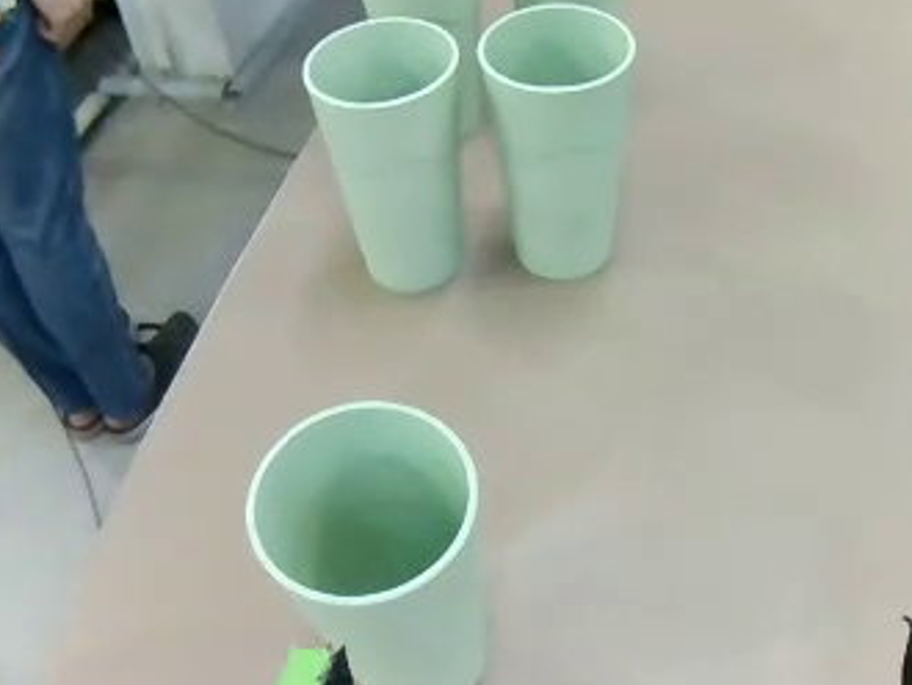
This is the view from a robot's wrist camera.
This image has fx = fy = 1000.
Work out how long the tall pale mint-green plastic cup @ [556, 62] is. The actual length of the tall pale mint-green plastic cup @ [556, 62] is close to 174 mm.
